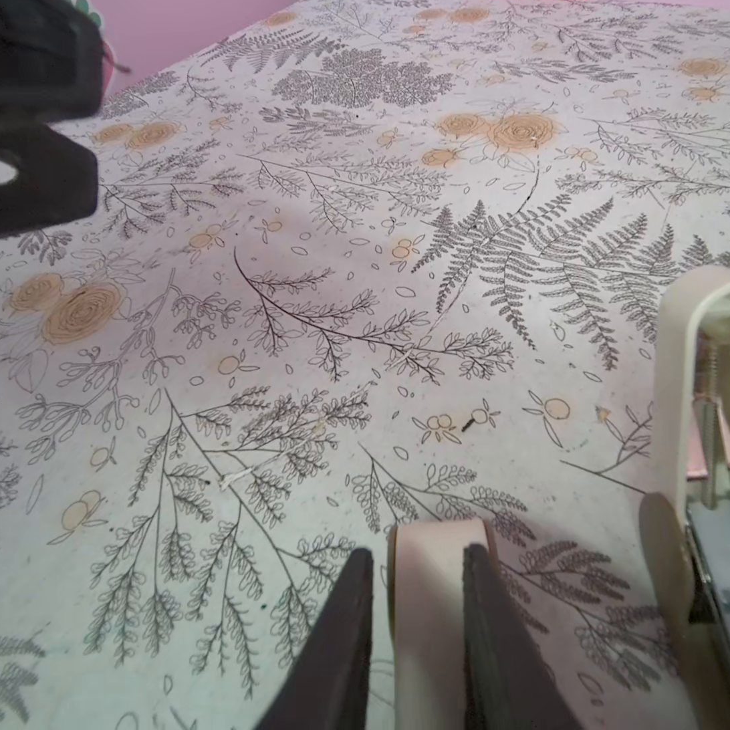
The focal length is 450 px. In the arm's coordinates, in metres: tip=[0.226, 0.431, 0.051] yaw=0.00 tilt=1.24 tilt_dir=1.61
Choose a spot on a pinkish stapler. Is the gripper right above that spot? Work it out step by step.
Pinkish stapler: at (438, 622)
Spot straight below the gripper: (417, 587)
Error right in the picture ≈ 0.005 m
Error up in the picture ≈ -0.006 m
Picture right, in the arm's axes = (cos(yaw), sin(yaw)) = (cos(0.00), sin(0.00)) = (1.000, 0.000)
Picture up, in the arm's axes = (-sin(yaw), cos(yaw)) = (0.000, 1.000)
Move = error right × picture right + error up × picture up = 0.005 × (1.000, 0.000) + (-0.006) × (0.000, 1.000) = (0.005, -0.006) m
Target = tip + move = (0.226, 0.431) + (0.005, -0.006) = (0.231, 0.425) m
Length of the move = √(0.005² + (-0.006)²) = 0.008 m
Lined up (within 0.02 m)? 0.008 < 0.02, so yes
